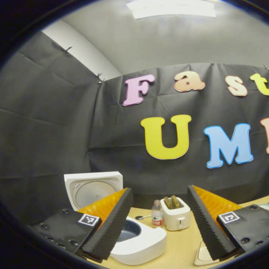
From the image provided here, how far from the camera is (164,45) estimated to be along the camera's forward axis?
6.097 ft

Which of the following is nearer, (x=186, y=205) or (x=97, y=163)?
(x=186, y=205)

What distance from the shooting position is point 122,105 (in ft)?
3.396

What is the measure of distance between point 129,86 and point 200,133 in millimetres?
816

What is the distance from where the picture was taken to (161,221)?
0.445m

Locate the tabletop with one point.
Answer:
(181,250)

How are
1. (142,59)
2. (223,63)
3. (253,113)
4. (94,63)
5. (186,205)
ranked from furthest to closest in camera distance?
(142,59)
(94,63)
(223,63)
(253,113)
(186,205)

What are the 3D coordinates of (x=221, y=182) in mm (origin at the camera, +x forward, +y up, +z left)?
(557, -358, -543)

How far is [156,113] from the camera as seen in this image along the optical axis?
861 mm

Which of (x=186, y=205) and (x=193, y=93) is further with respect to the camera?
(x=193, y=93)

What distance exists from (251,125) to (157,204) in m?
0.853

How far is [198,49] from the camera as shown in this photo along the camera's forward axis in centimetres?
153.3

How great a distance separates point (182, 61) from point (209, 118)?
96.75 inches

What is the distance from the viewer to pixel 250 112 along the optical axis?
0.545 m

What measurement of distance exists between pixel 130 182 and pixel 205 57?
2803 mm

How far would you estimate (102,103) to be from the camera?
1169mm

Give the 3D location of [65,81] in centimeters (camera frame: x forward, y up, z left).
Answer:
(84.4, 52.2, 65.0)

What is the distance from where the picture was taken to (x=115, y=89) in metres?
1.147
